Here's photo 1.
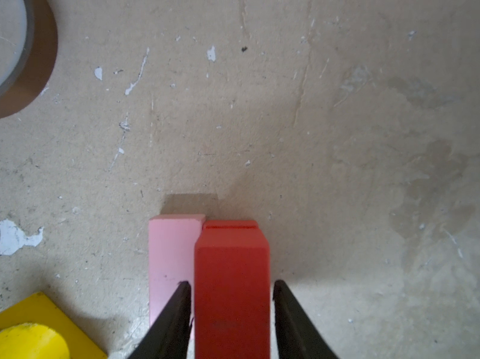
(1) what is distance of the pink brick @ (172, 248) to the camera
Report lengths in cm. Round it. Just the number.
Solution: 11
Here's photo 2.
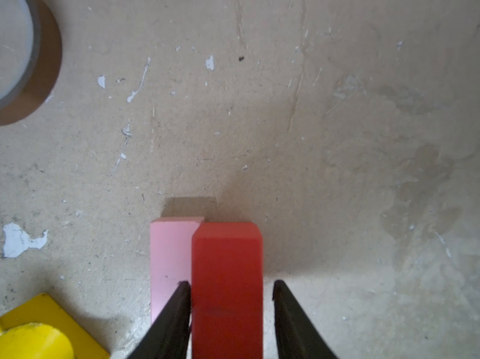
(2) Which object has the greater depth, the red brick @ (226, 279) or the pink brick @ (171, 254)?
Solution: pink brick
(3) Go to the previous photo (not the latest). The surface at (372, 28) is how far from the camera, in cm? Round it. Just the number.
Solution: 13
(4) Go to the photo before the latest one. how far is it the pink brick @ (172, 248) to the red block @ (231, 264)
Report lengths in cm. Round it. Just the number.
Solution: 5
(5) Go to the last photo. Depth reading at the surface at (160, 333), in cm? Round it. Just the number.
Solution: 6
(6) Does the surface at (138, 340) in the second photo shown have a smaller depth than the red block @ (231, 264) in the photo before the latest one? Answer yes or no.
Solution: No
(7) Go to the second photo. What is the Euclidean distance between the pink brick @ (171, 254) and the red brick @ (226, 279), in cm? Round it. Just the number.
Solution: 4
